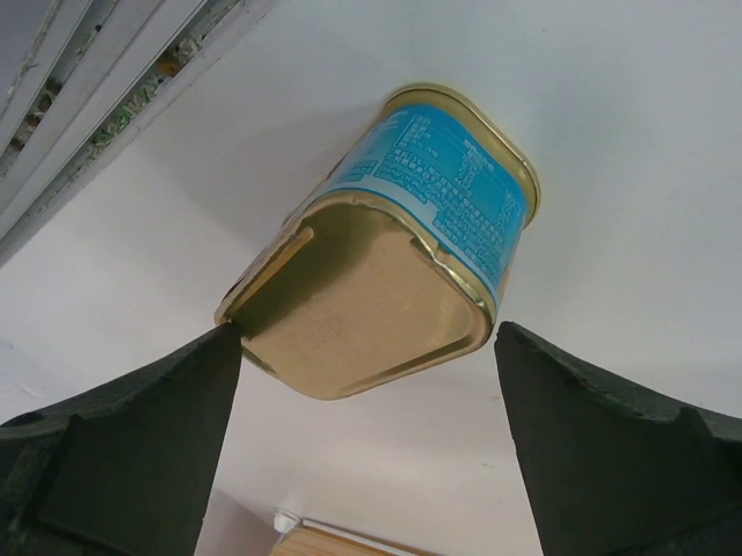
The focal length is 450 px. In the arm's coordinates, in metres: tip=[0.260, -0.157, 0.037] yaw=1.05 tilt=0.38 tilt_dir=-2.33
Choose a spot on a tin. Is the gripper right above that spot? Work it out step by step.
Tin: at (377, 286)
Where the gripper would land: (369, 328)
Offset right in the picture ≈ 0.008 m
Offset up in the picture ≈ 0.039 m
Picture right, in the arm's axes = (cos(yaw), sin(yaw)) = (cos(1.05), sin(1.05)) = (0.498, 0.867)
Picture up, in the arm's axes = (-sin(yaw), cos(yaw)) = (-0.867, 0.498)
Move = offset right * picture right + offset up * picture up = 0.008 * (0.498, 0.867) + 0.039 * (-0.867, 0.498) = (-0.030, 0.026) m
Target = tip + move = (0.260, -0.157) + (-0.030, 0.026) = (0.230, -0.131) m
Distance to move = sqrt((-0.030)^2 + 0.026^2) = 0.040 m
Lined up (within 0.02 m)? 0.040 >= 0.02, so no
